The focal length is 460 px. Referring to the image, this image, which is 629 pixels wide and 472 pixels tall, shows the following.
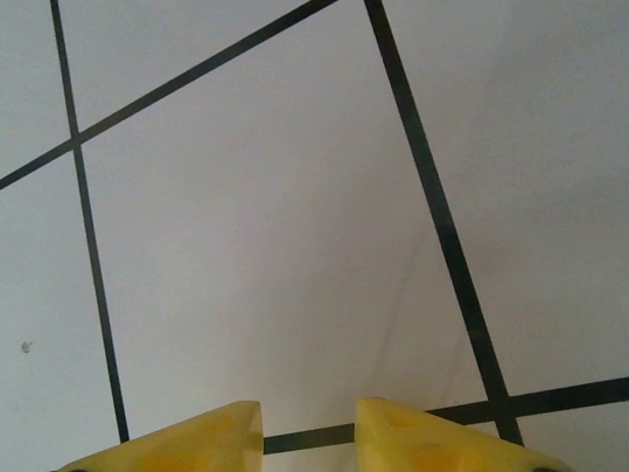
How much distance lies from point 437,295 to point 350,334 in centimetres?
2.1

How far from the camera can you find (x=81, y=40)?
5.88 inches

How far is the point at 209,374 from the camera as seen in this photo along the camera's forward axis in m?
0.12

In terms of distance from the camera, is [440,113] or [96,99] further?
[96,99]

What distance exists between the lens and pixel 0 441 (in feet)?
0.48

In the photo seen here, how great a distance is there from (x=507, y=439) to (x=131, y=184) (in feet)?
0.38

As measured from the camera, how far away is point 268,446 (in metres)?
0.11

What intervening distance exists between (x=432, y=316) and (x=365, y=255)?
0.02 metres

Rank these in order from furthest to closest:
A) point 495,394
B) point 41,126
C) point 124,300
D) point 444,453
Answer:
1. point 41,126
2. point 124,300
3. point 495,394
4. point 444,453

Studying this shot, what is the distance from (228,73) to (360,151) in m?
0.04

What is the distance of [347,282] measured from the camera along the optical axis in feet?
0.34

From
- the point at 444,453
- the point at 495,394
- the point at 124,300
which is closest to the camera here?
the point at 444,453

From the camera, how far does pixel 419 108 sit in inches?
4.05

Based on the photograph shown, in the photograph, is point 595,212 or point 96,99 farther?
point 96,99

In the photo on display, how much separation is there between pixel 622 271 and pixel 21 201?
172 mm

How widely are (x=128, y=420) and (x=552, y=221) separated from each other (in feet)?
0.39

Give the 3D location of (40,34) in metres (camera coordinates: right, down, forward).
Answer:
(-0.096, -0.070, 0.158)

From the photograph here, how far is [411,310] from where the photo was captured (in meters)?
0.10

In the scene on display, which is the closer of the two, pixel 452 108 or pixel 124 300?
pixel 452 108

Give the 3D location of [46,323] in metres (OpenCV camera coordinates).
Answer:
(-0.086, 0.028, 0.143)

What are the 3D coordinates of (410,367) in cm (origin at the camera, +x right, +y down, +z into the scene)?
(2.0, 2.8, 9.8)

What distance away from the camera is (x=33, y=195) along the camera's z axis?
15.2cm

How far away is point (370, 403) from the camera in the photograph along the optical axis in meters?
0.08
